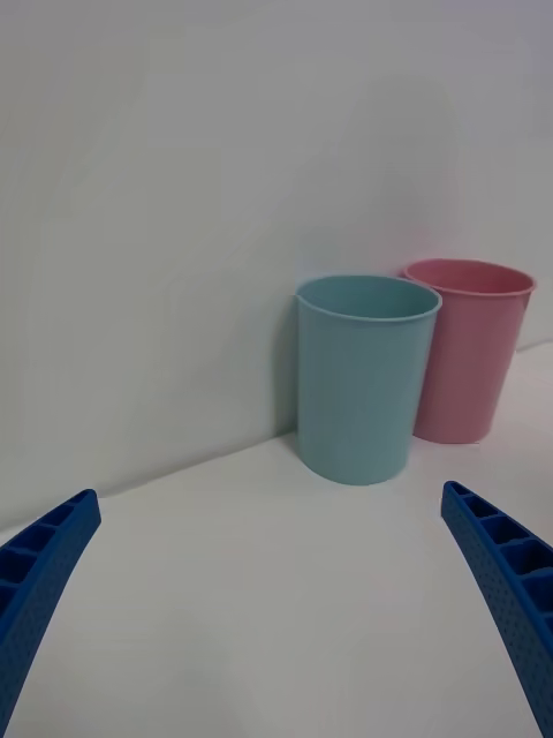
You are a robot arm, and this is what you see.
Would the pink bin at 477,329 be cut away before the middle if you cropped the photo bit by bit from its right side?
yes
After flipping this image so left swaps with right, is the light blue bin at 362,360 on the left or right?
left
